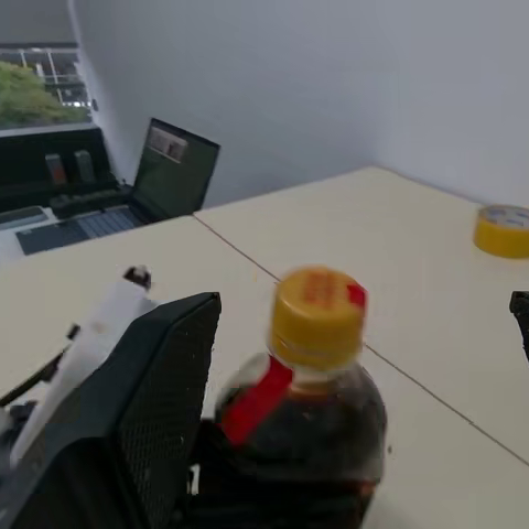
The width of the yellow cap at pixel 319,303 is 2.4 cm.
